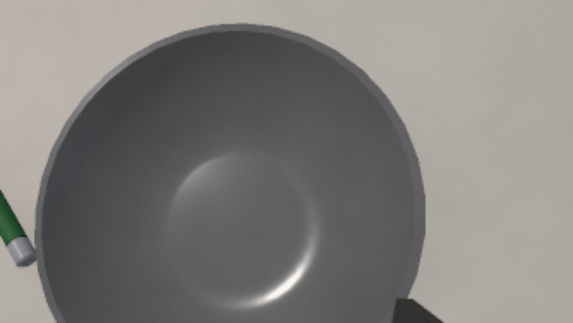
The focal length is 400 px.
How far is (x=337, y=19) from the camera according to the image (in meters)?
0.192

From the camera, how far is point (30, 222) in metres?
0.177

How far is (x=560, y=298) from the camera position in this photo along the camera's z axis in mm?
151

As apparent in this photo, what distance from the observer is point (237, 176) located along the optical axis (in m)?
0.170

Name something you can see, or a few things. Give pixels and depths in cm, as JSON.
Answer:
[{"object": "bowl", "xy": [229, 222], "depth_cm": 16.5}]

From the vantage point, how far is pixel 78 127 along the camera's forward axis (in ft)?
0.490

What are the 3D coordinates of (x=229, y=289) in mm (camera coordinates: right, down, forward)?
(-24, 52, 157)

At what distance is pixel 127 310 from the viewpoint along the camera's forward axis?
14.4cm

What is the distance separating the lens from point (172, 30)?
0.655ft

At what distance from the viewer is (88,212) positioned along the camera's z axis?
15.3 cm

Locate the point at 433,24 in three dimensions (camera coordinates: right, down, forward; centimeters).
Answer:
(5.9, -5.6, 18.6)
